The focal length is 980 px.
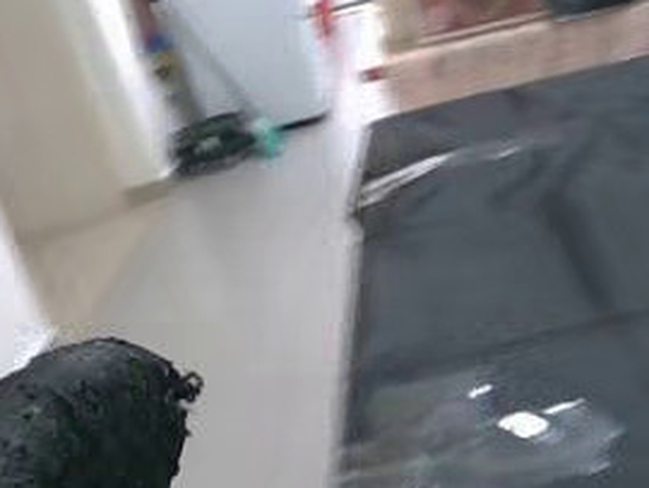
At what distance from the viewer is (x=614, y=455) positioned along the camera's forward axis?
36.3cm

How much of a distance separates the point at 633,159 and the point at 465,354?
254 millimetres

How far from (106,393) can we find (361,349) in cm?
41.7

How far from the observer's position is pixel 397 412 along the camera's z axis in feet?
1.428

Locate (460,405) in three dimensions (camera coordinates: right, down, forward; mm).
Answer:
(59, 70, 425)

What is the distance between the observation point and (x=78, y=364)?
8.8 cm

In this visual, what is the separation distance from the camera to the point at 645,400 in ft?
1.279

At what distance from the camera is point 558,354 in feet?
1.447

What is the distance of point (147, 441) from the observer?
93mm

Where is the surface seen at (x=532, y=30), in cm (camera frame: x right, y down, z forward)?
(25.1, -25.9, 118.1)

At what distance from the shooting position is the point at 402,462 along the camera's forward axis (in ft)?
1.306

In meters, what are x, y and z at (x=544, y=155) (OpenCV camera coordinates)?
(0.159, -0.065, 0.704)

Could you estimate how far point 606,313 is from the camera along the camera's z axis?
0.465 meters

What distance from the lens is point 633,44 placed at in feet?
3.832

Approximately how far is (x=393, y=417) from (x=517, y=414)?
5.7cm
